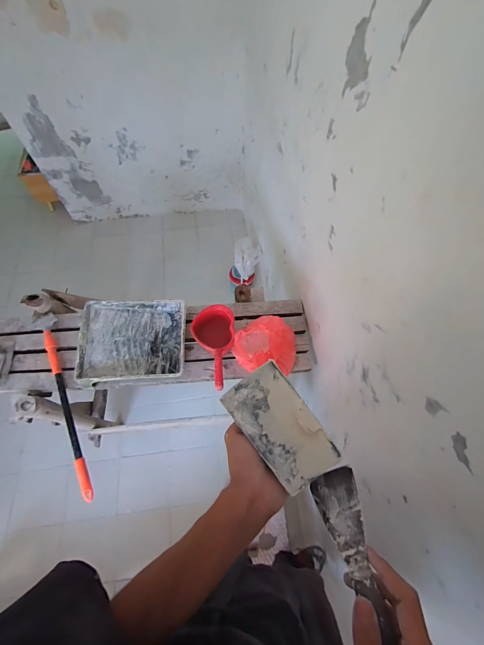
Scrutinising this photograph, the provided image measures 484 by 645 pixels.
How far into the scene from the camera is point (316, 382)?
43.38 inches

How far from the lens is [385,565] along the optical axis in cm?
28.1

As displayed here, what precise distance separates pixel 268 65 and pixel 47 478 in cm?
245.3

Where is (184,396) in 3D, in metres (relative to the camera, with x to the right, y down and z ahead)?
(-0.394, 0.502, 2.034)

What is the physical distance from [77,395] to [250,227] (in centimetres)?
174.3

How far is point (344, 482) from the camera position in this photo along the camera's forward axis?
307mm

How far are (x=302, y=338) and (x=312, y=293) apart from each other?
7.05 inches

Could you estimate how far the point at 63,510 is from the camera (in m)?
1.768

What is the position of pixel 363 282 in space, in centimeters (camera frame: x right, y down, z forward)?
(26.5, -8.7, 65.0)

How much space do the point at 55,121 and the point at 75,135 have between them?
0.128m

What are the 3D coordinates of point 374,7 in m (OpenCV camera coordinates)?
(0.226, -0.535, 0.507)

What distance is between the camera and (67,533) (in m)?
1.762

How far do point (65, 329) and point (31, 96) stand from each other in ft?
5.198

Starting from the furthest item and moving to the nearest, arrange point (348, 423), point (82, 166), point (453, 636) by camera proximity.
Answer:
point (82, 166) > point (348, 423) > point (453, 636)

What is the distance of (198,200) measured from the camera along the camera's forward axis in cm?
255.6

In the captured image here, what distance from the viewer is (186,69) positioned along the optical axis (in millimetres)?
1884

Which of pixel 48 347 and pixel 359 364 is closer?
pixel 359 364

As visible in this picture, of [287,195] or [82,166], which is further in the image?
[82,166]

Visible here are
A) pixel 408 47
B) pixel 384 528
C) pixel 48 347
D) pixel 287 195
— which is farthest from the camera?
pixel 287 195

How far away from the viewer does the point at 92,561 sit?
1.773 meters

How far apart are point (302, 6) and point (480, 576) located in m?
1.291

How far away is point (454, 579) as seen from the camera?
0.488m

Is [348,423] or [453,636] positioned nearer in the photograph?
[453,636]
